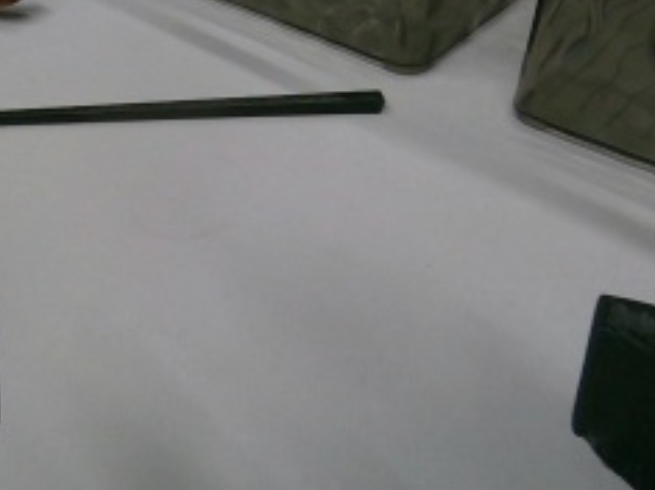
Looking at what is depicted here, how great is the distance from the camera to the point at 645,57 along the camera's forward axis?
0.578 feet

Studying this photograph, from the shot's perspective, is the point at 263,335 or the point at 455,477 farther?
the point at 263,335

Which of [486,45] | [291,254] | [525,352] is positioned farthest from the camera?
[486,45]

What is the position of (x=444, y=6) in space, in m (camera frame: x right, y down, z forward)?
(0.039, -0.081, 0.220)

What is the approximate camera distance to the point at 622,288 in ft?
0.542

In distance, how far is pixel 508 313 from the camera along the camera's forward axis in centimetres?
16.0

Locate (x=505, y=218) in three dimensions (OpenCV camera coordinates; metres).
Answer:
(0.049, -0.007, 0.181)

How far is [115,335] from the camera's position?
0.156m

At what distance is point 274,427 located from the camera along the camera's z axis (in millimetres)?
140

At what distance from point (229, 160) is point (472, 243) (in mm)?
81

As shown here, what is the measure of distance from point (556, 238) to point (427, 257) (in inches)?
1.36

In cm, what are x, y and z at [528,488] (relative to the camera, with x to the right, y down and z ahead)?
(4.1, 5.0, 13.2)

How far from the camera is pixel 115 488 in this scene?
0.425 feet

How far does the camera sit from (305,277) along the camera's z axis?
16.9 cm

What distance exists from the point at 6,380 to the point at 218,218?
0.077 meters

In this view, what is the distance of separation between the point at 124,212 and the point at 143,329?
0.047 m

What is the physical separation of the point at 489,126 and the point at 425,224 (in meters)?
0.049

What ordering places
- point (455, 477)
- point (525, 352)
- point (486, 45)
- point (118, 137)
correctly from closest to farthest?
1. point (455, 477)
2. point (525, 352)
3. point (118, 137)
4. point (486, 45)

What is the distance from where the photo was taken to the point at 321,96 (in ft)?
0.717

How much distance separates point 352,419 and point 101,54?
0.193 metres

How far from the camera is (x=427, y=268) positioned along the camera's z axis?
0.558 feet

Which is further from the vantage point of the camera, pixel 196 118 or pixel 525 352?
pixel 196 118

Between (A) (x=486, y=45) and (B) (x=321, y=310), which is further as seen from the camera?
(A) (x=486, y=45)
